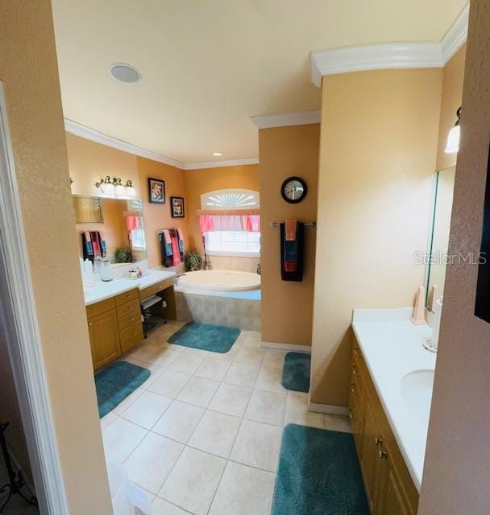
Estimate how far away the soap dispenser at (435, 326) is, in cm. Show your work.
Edges: (438, 298), (431, 352)
Physical span: about 32.3 cm
Span in pixels = sqrt((438 - 431)^2 + (352 - 298)^2) = 54 px
Focal length: about 240 px
Depth = focal length * physical span / span in pixels = 240 * 32.3 / 54 = 143.6 cm
